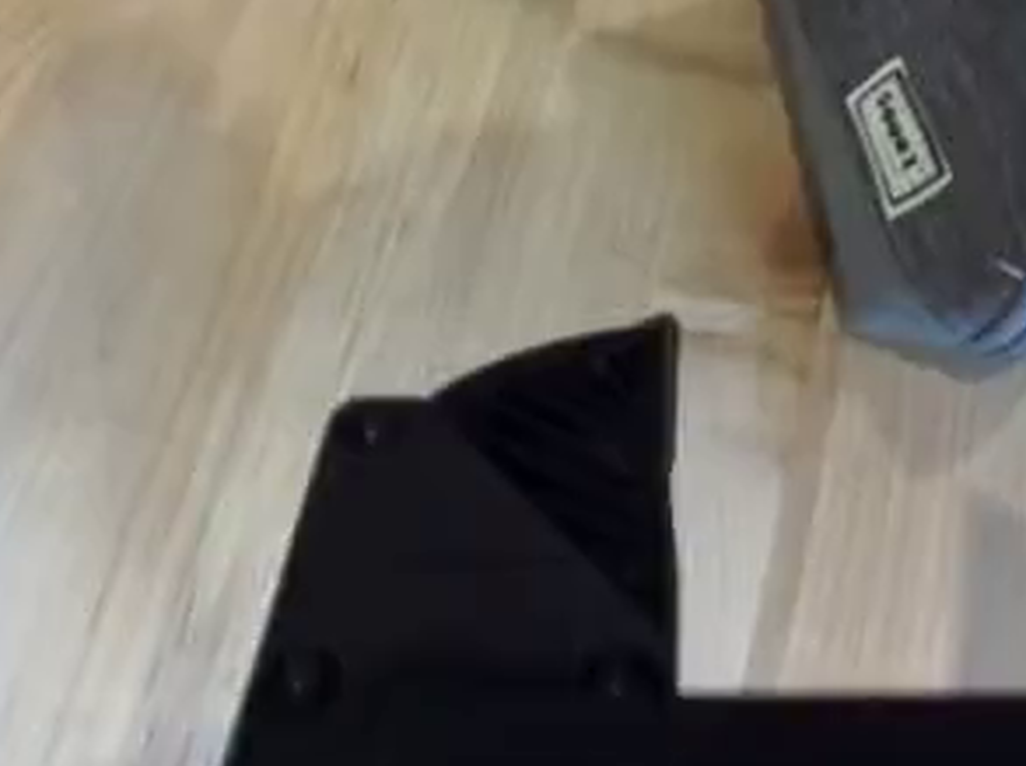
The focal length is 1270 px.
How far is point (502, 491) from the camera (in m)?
0.144
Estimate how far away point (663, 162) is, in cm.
36.4
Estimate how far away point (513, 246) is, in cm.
35.2
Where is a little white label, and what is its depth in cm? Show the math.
Pixel: (884, 99)
Edges: (869, 77), (923, 206)
Apparent size = √((923 - 869)² + (206 - 77)²) = 140 px
True size ≈ 3.6 cm
Depth = focal length × true size / apparent size = 1270 × 3.6 / 140 = 32.7 cm
